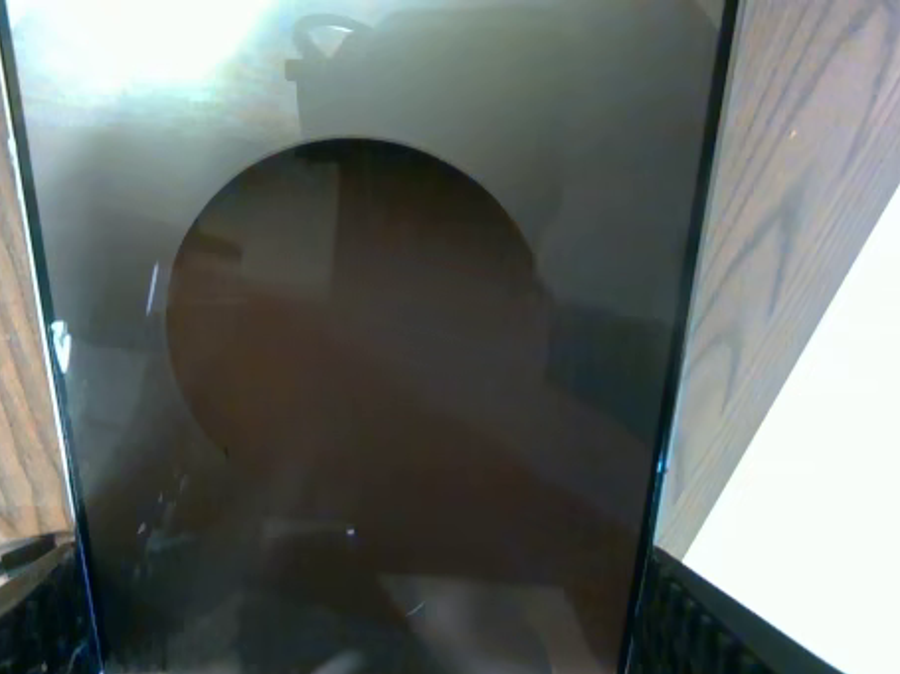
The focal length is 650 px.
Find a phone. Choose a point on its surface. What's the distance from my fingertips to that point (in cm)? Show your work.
Where the fingertips would meet: at (372, 584), depth ≈ 9.5 cm
Phone: at (366, 190), depth ≈ 7.1 cm
Ahead = object depth − fingertip depth = 7.1 − 9.5 = -2.4 cm
Right of the fingertips ≈ 0.0 cm
Down from the fingertips ≈ -5.2 cm
Distance = √(ahead² + right² + down²) = √((-2.4)² + 0.0² + (-5.2)²) = 5.7 cm
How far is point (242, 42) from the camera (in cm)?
6.5
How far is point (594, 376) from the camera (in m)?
0.078
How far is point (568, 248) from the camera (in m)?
0.073
